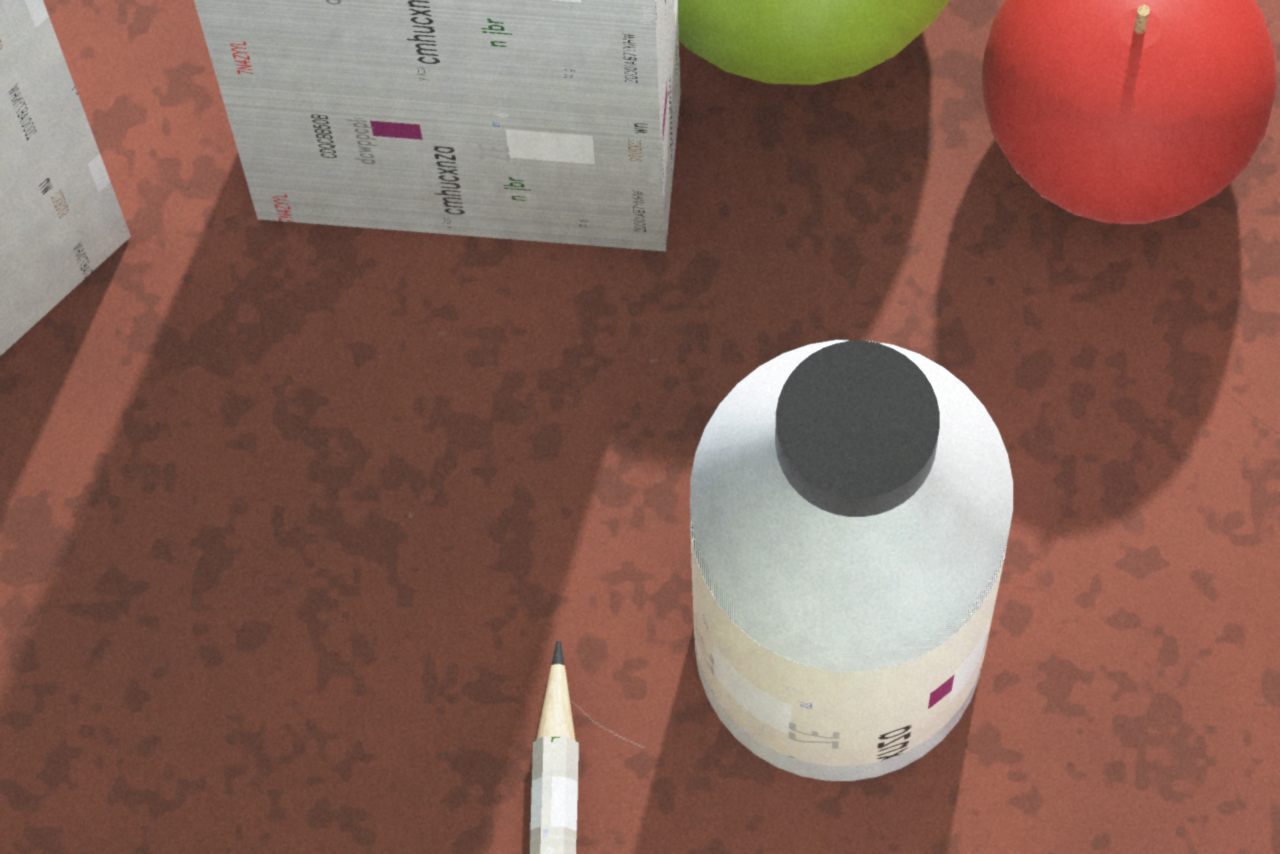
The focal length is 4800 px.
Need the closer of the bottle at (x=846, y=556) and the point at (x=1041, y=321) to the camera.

the bottle at (x=846, y=556)

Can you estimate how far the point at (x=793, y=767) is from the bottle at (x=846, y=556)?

13.3 centimetres

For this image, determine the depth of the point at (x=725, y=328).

105.2 centimetres

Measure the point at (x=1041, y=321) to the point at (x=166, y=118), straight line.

19.9 centimetres

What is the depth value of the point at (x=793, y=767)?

101.8 centimetres

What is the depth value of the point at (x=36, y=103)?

96.2 centimetres

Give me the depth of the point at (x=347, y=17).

93.7 centimetres

